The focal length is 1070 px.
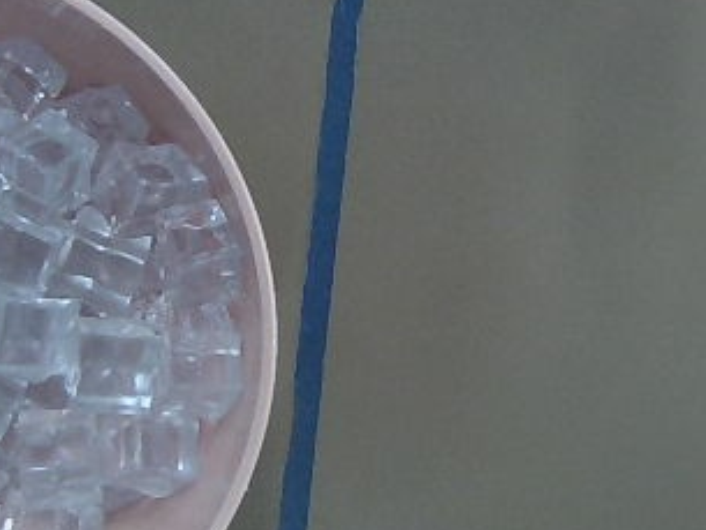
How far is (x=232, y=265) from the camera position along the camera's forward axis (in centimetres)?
31.5

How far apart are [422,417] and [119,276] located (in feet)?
0.396

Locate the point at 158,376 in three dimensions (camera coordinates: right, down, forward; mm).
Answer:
(-58, 33, 318)

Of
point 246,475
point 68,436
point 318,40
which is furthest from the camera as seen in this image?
point 318,40

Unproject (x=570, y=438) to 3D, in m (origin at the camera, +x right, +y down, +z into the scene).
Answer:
(0.077, 0.062, 0.377)

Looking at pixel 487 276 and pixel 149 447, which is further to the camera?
pixel 487 276

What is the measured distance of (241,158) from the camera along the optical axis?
1.219 feet

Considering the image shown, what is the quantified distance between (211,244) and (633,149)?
0.155 m

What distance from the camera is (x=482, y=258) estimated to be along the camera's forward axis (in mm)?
374

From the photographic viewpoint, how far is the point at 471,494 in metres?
0.377

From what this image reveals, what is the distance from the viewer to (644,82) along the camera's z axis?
1.225ft

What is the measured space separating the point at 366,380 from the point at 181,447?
0.077m

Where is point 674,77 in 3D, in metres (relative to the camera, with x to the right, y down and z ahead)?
(0.113, -0.066, 0.373)

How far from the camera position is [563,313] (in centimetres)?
37.6

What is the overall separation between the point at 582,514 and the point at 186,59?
212 millimetres

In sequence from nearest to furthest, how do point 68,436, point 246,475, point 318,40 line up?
point 246,475 < point 68,436 < point 318,40

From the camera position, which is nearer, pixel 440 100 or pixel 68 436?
pixel 68 436

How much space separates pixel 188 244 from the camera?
31.8 cm

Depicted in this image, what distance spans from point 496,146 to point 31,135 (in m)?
0.155

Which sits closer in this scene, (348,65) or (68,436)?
(68,436)

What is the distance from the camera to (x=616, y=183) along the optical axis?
0.374 meters

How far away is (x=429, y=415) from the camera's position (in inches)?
14.79
